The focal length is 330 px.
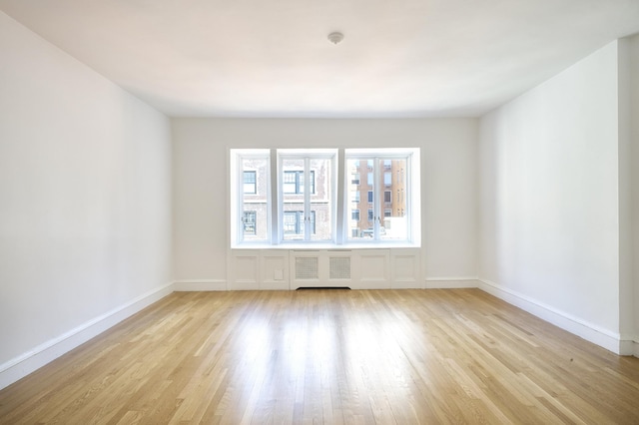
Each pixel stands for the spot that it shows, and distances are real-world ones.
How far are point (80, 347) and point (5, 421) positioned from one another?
1.22 m

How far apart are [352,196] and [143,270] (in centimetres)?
349

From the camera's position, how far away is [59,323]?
9.86 feet

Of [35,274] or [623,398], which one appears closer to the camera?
[623,398]

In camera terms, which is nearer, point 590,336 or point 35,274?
point 35,274

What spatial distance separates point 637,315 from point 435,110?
3420 mm

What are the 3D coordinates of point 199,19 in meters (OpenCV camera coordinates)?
(-0.93, -1.50, 2.59)

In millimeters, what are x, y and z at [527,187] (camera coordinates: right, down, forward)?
(2658, -325, 4266)

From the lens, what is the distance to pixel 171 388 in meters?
2.39

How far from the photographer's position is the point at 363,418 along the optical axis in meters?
2.02

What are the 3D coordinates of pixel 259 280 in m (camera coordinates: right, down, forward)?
(-0.99, 1.12, 5.46)

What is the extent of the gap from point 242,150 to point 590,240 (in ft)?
15.6

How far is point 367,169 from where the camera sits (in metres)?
5.99

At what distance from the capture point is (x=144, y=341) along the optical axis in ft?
10.8

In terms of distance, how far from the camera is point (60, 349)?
2.98 meters

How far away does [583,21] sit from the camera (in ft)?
8.75

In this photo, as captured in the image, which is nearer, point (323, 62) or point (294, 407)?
point (294, 407)

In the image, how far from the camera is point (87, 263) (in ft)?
11.1

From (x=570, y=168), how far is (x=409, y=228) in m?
2.71

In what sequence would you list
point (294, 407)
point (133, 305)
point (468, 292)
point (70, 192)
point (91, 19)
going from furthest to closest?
point (468, 292) → point (133, 305) → point (70, 192) → point (91, 19) → point (294, 407)

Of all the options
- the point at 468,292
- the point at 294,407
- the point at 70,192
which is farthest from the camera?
the point at 468,292

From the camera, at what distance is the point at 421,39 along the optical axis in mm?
2918

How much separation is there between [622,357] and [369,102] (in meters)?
3.78
